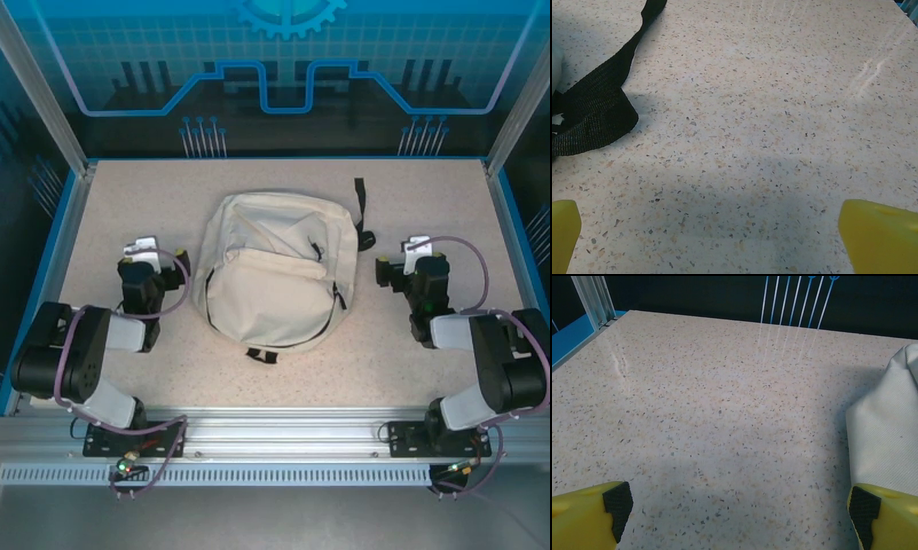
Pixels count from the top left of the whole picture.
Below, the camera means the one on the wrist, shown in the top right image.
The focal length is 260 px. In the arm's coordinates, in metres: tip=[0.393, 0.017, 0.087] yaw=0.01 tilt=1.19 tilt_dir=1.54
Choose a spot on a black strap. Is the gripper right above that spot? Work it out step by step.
Black strap: at (590, 110)
Spot straight below the gripper: (695, 264)
Error right in the image ~ -0.074 m
Error up in the image ~ 0.083 m
Image right, in the arm's axes = (cos(yaw), sin(yaw)) = (cos(0.01), sin(0.01)) = (1.000, 0.010)
Image up, in the arm's axes = (-sin(yaw), cos(yaw)) = (-0.010, 1.000)
Move = error right * image right + error up * image up = -0.074 * (1.000, 0.010) + 0.083 * (-0.010, 1.000) = (-0.075, 0.082) m
Goal = tip + move = (0.393, 0.017) + (-0.075, 0.082) = (0.318, 0.099) m
Length of the move = sqrt((-0.075)**2 + 0.082**2) = 0.111 m
Lined up (within 0.02 m)? 0.111 >= 0.02, so no
